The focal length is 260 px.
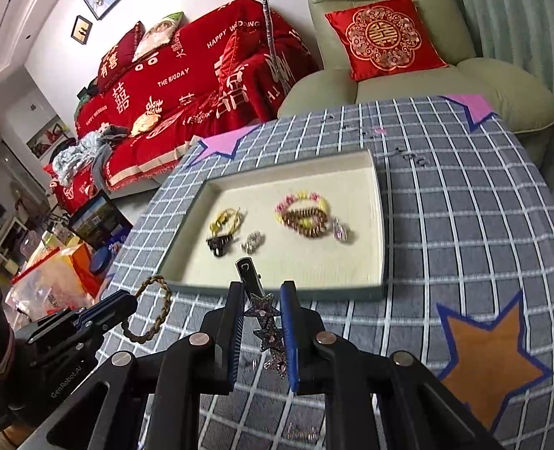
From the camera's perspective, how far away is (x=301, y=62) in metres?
1.242

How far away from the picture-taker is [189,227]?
1.295ft

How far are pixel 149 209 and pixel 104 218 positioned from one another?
11.77 inches

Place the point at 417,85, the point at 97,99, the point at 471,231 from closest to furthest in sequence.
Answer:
the point at 471,231 → the point at 417,85 → the point at 97,99

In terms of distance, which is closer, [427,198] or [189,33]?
[427,198]

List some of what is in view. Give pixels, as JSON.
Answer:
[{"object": "star hair clip", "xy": [262, 318]}, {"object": "bench", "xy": [495, 233]}]

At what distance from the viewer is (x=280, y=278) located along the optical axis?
290 millimetres

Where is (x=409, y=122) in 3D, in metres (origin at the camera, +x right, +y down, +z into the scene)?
(0.241, -0.183, 0.392)

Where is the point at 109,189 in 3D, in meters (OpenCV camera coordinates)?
(-1.246, -0.267, 1.609)

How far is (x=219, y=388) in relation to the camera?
64 mm

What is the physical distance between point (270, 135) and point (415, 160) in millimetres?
313

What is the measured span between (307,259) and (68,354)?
0.255 meters

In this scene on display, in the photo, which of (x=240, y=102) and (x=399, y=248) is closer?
(x=399, y=248)

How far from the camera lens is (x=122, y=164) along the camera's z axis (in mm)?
1444

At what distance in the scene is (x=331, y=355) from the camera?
0.072m

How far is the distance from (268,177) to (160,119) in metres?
1.630

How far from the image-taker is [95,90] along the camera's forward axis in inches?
69.30

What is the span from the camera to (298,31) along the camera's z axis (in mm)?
1270
